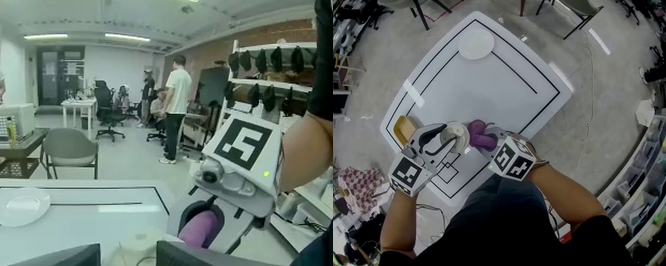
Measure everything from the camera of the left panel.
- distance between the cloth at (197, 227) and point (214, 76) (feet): 11.2
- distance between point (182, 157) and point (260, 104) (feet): 5.7
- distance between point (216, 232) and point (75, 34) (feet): 19.6
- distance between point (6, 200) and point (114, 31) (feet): 17.7
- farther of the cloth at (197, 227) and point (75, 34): point (75, 34)
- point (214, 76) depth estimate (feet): 10.6
